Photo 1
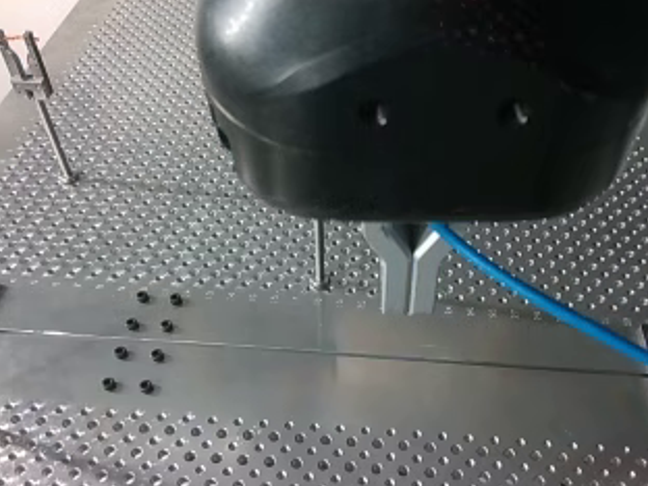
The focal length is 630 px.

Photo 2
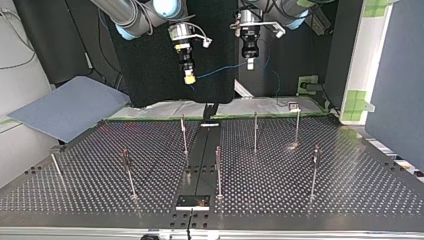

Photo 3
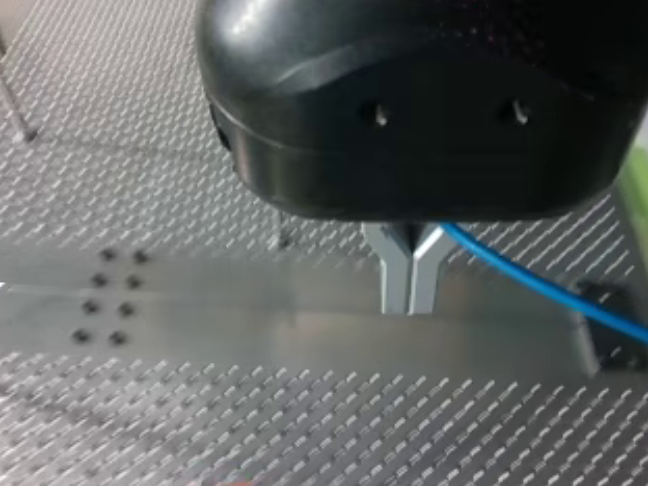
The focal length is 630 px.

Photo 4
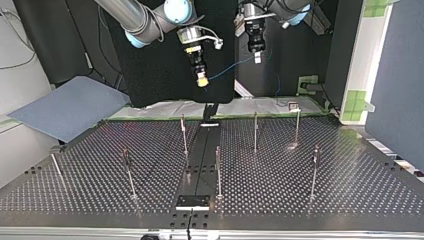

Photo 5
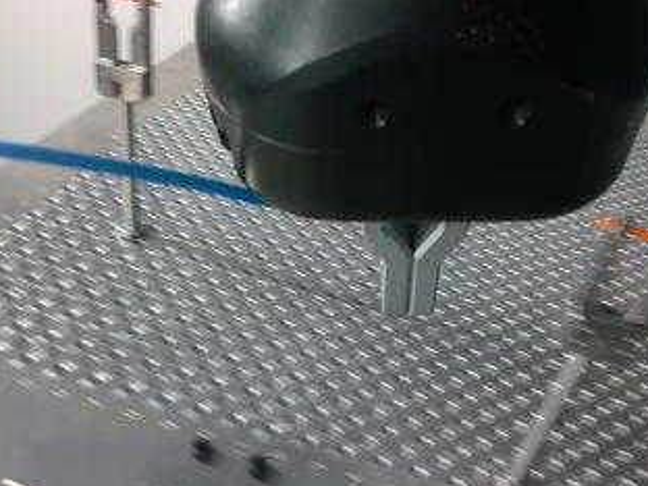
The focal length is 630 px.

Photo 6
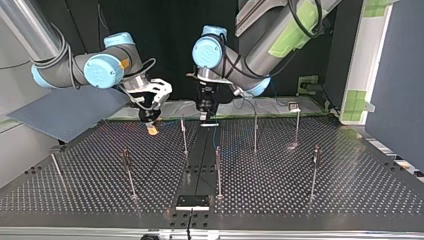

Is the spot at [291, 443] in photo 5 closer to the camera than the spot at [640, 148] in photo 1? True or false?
true
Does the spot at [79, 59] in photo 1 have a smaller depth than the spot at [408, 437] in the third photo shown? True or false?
false
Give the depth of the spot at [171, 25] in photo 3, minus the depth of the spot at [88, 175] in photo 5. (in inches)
13.6 inches
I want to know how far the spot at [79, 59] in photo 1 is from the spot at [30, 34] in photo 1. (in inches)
roughly 11.6 inches
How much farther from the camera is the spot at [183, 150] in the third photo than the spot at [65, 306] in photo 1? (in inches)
4.9 inches
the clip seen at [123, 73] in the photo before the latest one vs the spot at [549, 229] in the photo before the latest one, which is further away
the spot at [549, 229] in the photo before the latest one
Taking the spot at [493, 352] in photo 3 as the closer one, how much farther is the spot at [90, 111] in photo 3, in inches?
roughly 6.9 inches
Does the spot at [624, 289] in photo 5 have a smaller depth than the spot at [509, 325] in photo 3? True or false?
true
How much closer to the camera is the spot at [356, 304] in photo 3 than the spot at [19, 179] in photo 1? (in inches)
4.2 inches
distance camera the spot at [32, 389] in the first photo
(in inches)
roughly 20.6 inches
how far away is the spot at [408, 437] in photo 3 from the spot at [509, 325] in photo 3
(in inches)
roughly 6.1 inches
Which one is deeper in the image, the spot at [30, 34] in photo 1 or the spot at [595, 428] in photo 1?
the spot at [30, 34] in photo 1
